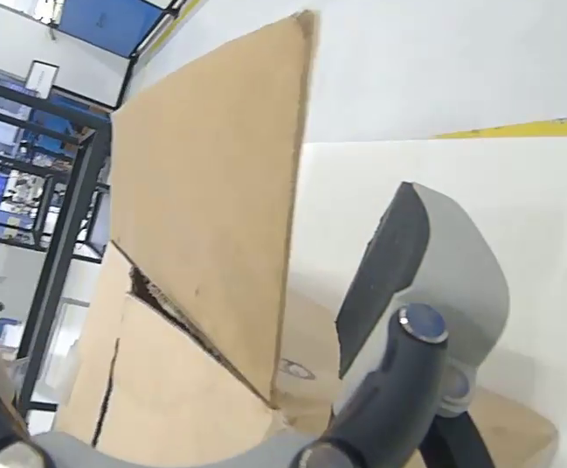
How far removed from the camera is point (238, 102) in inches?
5.23

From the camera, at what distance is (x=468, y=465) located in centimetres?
8.5

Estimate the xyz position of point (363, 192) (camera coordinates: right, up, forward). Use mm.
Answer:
(62, 30, 363)

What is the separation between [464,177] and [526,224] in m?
0.048

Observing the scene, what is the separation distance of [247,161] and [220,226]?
0.028m

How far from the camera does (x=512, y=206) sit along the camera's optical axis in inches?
10.30

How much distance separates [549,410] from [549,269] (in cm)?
6.5

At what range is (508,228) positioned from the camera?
0.262 metres

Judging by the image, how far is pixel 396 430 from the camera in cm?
7.0

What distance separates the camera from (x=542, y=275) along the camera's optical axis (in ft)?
0.800

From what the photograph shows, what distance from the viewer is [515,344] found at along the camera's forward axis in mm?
249

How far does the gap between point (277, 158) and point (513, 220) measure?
0.624 feet

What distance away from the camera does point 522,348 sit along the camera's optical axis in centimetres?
24.6

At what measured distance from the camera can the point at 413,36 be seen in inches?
49.81

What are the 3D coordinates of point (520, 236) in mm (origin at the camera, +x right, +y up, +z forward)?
(124, -2, 256)

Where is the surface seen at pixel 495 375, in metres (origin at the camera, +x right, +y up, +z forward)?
(0.106, -0.073, 0.254)

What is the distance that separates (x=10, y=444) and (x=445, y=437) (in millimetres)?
74

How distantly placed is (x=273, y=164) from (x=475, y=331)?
6.0 cm
